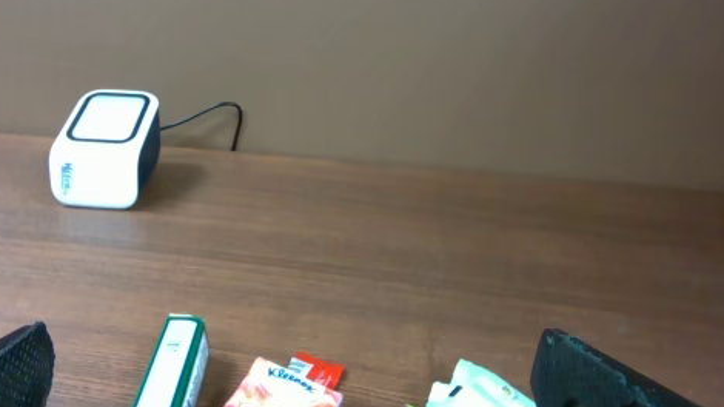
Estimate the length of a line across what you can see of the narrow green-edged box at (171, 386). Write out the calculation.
Physical size ≈ 3.1 cm
Edge pixels: (145, 376), (197, 397)
Size in pixels = √((197 - 145)² + (397 - 376)²) = 56 px
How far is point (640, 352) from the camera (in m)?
0.353
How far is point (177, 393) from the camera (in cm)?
26.7
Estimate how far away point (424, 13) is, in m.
0.552
